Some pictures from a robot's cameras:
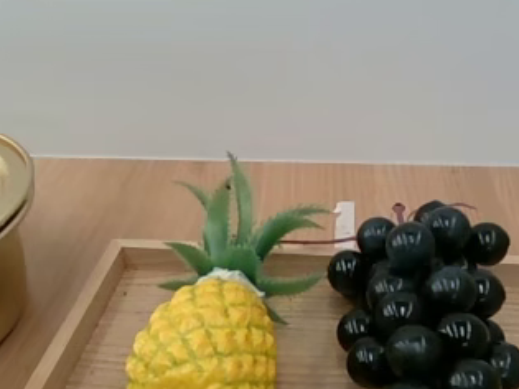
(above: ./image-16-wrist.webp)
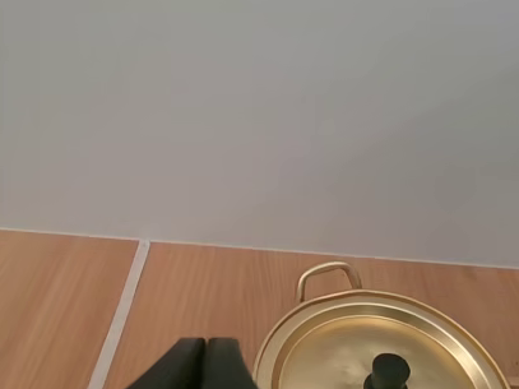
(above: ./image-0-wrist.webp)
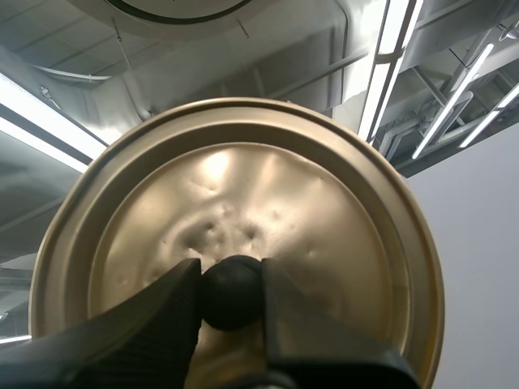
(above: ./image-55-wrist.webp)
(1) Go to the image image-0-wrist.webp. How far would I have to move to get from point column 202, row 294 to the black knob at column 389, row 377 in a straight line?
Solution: 22.4 cm
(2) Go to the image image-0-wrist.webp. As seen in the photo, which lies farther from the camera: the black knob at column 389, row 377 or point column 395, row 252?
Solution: Point column 395, row 252
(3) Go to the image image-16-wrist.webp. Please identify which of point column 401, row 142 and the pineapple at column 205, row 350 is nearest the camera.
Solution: The pineapple at column 205, row 350
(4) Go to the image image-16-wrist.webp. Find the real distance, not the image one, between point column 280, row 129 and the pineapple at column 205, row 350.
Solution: 27.8 cm
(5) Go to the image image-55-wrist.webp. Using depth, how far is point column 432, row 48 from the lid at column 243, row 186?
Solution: 237.0 cm
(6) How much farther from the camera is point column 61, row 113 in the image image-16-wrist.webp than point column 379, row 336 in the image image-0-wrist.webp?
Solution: 14.7 cm
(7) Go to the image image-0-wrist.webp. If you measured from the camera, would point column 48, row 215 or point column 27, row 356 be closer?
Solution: Point column 27, row 356
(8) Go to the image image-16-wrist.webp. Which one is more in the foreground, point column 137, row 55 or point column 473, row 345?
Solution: Point column 473, row 345
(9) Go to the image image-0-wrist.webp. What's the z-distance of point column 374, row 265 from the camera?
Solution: 50.3 cm
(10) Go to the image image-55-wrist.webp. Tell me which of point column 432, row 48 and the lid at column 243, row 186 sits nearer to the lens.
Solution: The lid at column 243, row 186
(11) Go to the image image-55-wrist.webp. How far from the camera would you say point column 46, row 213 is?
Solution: 197.7 cm
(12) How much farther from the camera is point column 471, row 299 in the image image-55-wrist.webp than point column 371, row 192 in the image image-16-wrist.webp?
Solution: 12.3 cm
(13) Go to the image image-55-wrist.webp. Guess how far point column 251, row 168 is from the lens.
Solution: 14.7 cm
